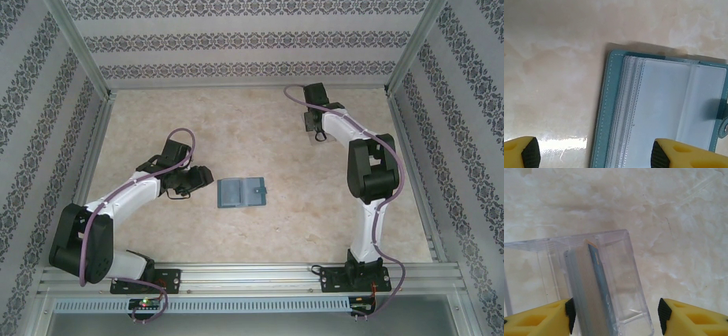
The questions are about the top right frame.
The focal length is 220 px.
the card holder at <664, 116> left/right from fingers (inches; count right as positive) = +2.3
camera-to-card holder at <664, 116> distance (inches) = 7.2
